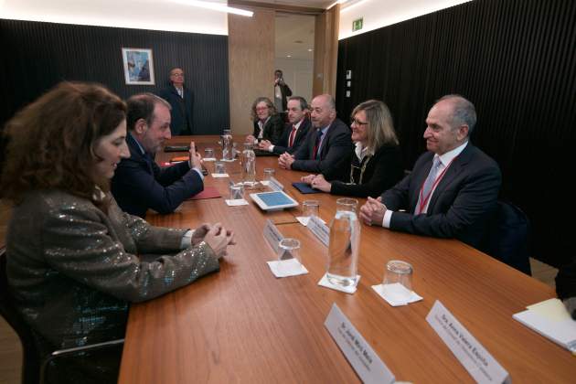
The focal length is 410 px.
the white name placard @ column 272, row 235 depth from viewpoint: 4.3 feet.
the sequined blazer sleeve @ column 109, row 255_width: 0.6 feet.
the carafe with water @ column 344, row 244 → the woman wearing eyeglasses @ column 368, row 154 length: 3.8 feet.
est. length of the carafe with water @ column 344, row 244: 0.8 feet.
